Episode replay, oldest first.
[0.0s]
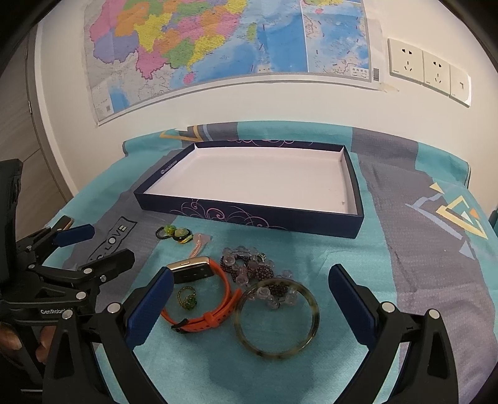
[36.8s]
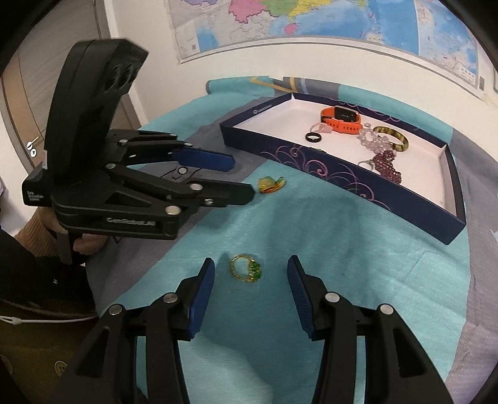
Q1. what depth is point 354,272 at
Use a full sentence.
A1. Point 354,272 sits 0.115 m from the camera.

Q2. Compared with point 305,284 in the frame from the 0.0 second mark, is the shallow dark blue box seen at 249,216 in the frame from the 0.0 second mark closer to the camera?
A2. no

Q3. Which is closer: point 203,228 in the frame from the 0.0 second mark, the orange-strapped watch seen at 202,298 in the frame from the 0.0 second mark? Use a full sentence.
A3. Looking at point 203,228 in the frame from the 0.0 second mark and the orange-strapped watch seen at 202,298 in the frame from the 0.0 second mark, the camera sits closer to the orange-strapped watch seen at 202,298 in the frame from the 0.0 second mark.

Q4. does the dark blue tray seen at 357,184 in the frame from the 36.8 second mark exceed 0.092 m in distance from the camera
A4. yes

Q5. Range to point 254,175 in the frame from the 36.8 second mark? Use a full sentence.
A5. In camera coordinates, point 254,175 in the frame from the 36.8 second mark has a depth of 0.199 m.

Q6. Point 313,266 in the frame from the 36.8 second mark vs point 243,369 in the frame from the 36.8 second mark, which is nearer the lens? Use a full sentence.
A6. Between point 313,266 in the frame from the 36.8 second mark and point 243,369 in the frame from the 36.8 second mark, the one closer to the camera is point 243,369 in the frame from the 36.8 second mark.

